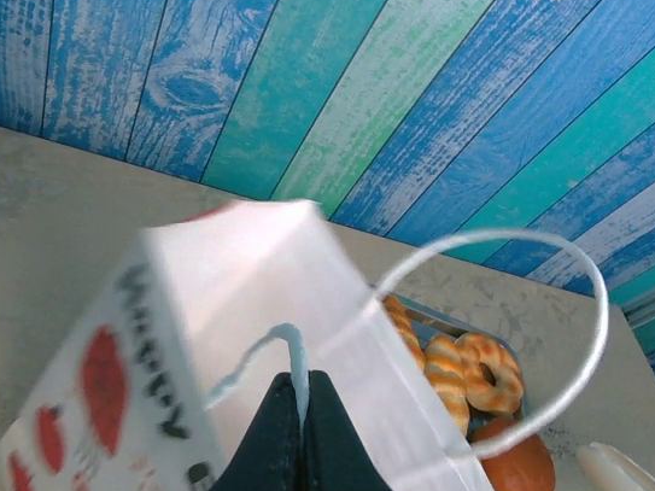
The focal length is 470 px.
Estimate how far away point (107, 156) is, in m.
0.57
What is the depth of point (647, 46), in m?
0.49
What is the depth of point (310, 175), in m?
0.61
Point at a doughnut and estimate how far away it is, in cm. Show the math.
Pixel: (501, 396)
Edge pixels: (483, 335), (499, 414)
Size in pixels = √((499 − 483)² + (414 − 335)²) = 81 px
Physical size ≈ 9.8 cm
Depth = focal length × physical size / size in pixels = 470 × 9.8 / 81 = 56.9 cm
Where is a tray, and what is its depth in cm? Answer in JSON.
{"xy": [428, 322], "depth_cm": 61.9}
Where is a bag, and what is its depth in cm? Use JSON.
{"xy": [120, 438], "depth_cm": 19.4}
